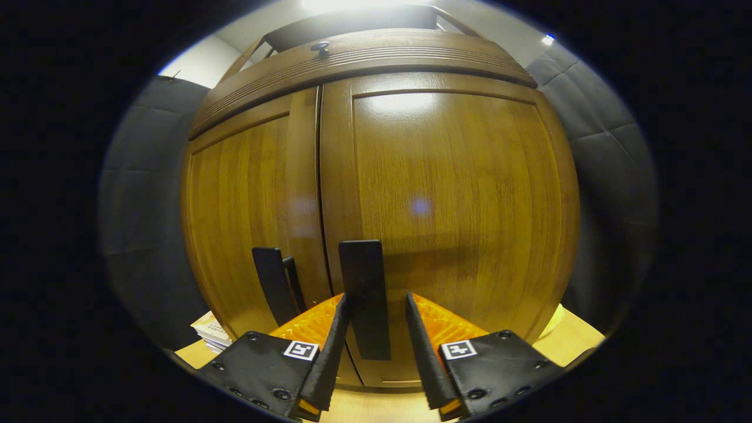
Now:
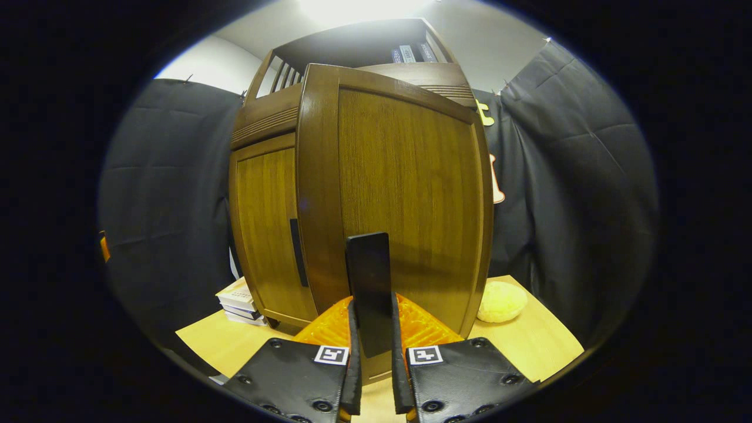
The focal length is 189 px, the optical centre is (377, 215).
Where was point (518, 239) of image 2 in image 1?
hidden
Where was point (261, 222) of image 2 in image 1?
[218, 247]
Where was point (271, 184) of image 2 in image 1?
[227, 185]
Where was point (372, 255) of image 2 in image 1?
moved
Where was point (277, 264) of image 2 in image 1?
[248, 309]
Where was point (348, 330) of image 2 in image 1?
on the gripper
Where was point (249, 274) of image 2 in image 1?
[218, 314]
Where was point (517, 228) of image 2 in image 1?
hidden
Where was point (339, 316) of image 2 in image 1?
on the gripper
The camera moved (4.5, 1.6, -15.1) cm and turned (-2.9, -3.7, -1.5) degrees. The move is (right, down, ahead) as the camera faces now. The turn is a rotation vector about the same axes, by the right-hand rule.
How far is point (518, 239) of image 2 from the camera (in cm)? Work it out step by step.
Same point in image 1: hidden, so can't triangulate
Depth ~ 87.4 cm
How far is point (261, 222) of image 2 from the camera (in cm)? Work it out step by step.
Same point in image 1: (218, 247)
Lens distortion: too large to triangulate
Depth ~ 35.0 cm
